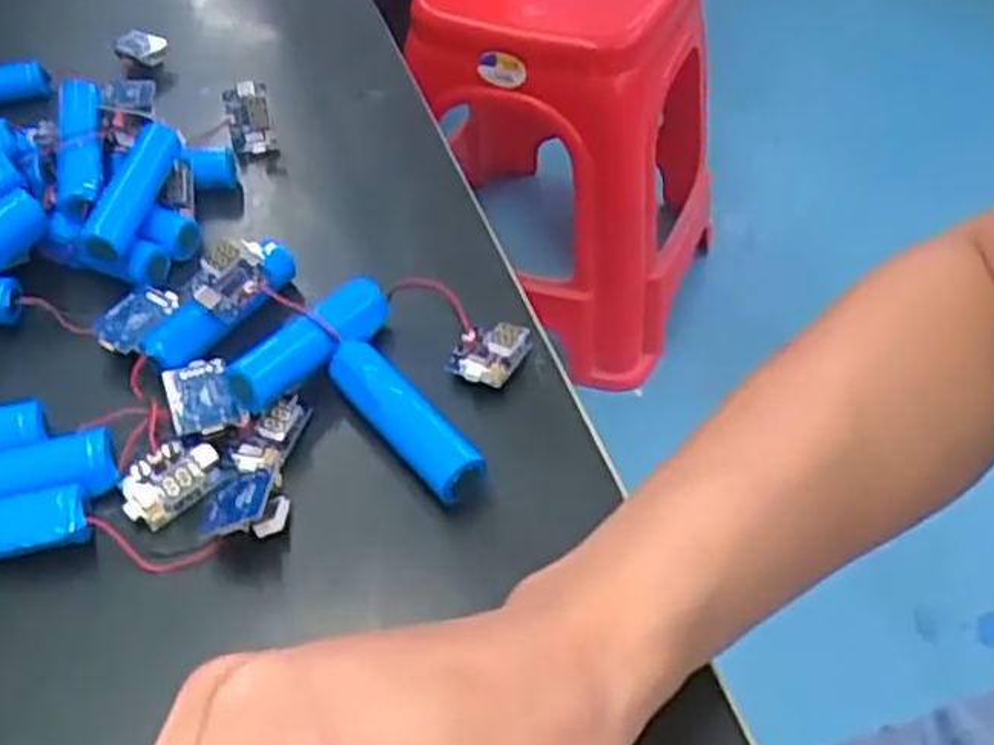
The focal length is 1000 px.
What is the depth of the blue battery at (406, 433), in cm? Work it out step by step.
Edge pixels: (338, 345), (472, 492)
Real size: about 6.6 cm
Apparent size = sqrt((472 - 338)^2 + (492 - 345)^2) = 199 px
Distance from the camera = focal length * real size / apparent size = 1000 * 6.6 / 199 = 33.2 cm
